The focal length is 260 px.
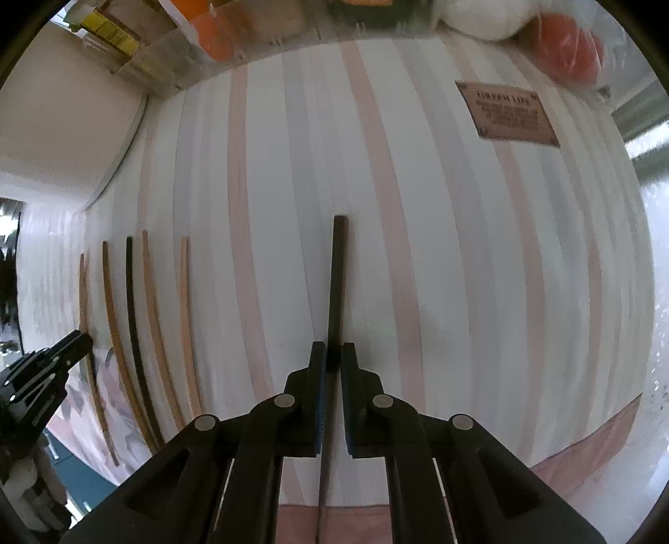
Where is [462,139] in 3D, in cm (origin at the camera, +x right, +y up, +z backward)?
(7.3, 8.4, -11.7)

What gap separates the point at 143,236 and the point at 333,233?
13.3 cm

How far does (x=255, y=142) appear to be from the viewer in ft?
0.427

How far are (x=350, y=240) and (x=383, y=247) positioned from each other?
0.017 meters

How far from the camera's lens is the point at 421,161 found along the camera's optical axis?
12.1cm

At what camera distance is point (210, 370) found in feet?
0.451

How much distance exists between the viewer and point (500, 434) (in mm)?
121

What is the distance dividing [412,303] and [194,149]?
0.164 metres

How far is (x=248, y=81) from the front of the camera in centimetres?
12.9

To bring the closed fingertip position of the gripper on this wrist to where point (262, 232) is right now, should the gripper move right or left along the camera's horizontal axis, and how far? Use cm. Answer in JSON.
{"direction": "left", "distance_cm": 3.9}

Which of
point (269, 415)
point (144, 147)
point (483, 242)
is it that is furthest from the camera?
point (144, 147)

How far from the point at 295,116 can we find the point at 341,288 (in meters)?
0.104

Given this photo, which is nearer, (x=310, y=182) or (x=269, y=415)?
(x=269, y=415)

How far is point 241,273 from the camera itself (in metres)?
0.134

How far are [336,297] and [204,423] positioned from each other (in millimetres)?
86

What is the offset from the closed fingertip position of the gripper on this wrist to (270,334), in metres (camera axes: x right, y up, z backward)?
(-0.035, 0.011, -0.003)

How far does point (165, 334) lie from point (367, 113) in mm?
184

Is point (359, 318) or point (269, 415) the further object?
point (359, 318)

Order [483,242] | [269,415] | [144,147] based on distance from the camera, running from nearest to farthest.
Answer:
[269,415] → [483,242] → [144,147]

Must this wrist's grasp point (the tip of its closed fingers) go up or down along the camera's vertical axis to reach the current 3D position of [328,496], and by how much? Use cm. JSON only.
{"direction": "down", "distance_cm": 10.5}

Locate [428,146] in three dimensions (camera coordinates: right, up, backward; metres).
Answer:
(0.052, 0.077, -0.120)

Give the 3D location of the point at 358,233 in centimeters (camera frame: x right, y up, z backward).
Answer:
(1.2, 2.6, -12.6)

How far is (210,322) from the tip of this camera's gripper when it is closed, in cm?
7.5

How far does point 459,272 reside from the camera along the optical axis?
0.121 m

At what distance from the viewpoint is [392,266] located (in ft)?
0.410

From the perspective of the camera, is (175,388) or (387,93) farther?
(175,388)

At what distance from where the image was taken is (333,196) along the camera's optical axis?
0.127 meters
